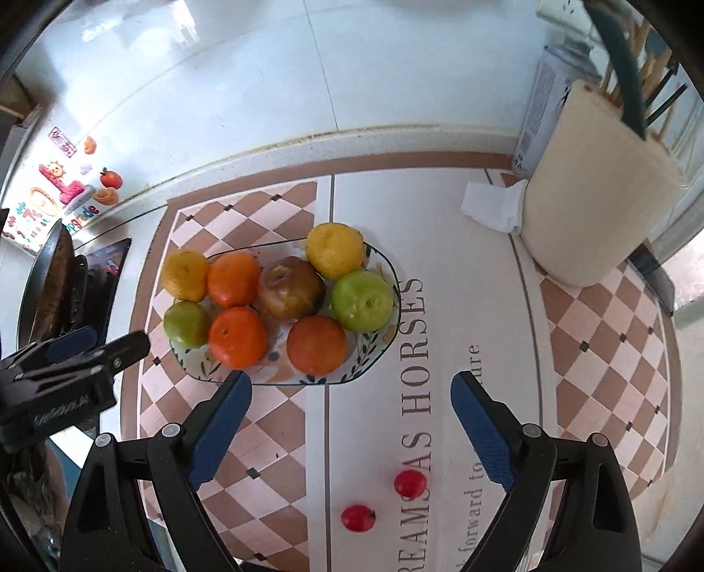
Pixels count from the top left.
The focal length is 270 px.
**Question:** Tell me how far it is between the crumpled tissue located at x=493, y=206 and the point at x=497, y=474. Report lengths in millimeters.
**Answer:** 322

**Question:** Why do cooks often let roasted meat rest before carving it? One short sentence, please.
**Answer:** Resting helps the meat keep more of its juices when it is cut.

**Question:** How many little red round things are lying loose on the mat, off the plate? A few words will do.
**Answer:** Two of them

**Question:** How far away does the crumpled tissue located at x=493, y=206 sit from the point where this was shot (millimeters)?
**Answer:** 299

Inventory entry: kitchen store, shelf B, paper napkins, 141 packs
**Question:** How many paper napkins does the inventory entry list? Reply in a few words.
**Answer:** 141 packs

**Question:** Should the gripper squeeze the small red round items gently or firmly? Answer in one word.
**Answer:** Gently

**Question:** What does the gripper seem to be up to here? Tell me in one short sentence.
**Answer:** It seems to be picking up or arranging produce on a table.

